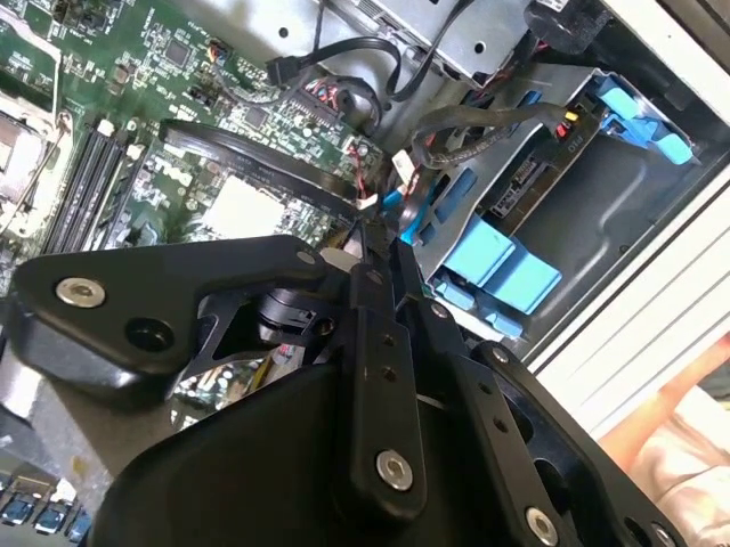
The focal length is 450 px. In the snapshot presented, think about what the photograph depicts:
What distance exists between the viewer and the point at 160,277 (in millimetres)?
79

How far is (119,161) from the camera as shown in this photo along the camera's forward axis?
0.29 metres

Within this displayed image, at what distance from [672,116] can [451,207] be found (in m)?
0.10

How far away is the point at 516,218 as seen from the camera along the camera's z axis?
202 millimetres

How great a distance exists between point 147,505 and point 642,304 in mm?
458

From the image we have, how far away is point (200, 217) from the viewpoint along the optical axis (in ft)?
1.06

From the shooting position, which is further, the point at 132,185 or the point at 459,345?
the point at 132,185

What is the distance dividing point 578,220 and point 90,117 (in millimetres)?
305

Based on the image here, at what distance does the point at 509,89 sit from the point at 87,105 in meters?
0.26

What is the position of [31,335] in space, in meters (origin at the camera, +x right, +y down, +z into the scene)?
(-0.046, 0.009, 0.062)

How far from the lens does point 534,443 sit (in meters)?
0.10

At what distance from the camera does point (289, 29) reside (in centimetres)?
28.6

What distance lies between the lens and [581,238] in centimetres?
23.6

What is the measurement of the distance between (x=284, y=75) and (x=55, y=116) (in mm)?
151

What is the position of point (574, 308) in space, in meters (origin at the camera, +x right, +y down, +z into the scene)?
(0.101, 0.017, 0.214)

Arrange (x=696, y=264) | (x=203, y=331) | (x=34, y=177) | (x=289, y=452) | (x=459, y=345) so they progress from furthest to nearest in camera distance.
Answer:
(x=696, y=264) → (x=34, y=177) → (x=459, y=345) → (x=203, y=331) → (x=289, y=452)

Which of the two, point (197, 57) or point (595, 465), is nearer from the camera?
point (595, 465)

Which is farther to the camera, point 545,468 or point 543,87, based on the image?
point 543,87

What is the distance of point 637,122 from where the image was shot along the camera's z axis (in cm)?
19.6

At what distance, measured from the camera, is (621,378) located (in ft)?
1.50

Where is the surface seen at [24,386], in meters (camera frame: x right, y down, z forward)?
(-0.049, 0.017, 0.065)

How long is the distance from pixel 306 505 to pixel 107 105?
30.8cm

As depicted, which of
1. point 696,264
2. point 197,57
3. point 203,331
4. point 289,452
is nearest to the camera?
point 289,452
